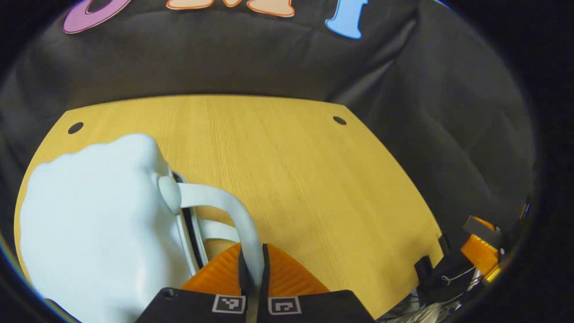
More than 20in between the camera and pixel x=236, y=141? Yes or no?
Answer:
No.
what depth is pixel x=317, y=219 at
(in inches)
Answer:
About 12.5in.
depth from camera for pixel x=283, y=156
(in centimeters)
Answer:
About 40.8cm.
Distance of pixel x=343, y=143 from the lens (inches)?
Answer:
About 20.5in.
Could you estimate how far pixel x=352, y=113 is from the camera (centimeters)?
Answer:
About 78.1cm.
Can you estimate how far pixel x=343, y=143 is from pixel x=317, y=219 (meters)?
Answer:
About 0.289m.
